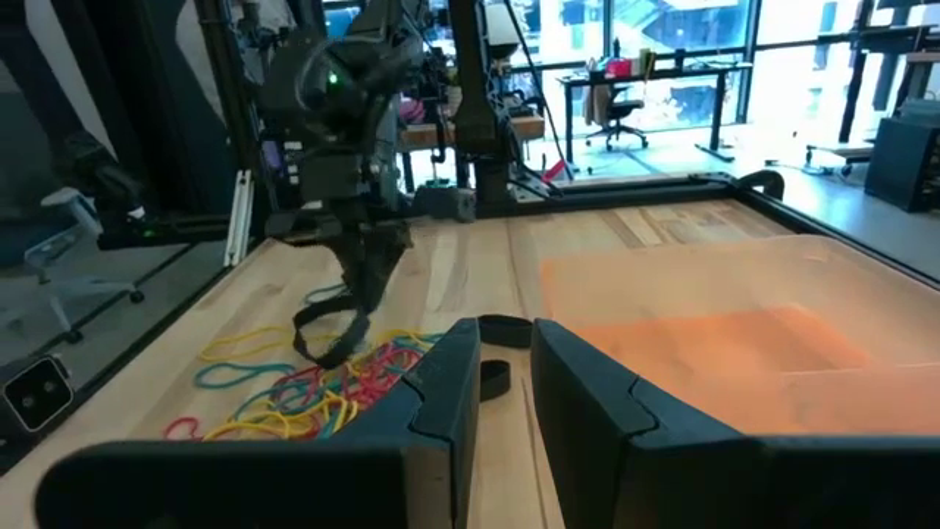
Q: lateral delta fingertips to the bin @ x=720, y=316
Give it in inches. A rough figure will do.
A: 8 inches right
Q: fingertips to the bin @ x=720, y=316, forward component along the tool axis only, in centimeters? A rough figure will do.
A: 29 centimeters
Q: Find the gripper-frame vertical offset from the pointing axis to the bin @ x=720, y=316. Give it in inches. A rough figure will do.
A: 6 inches down
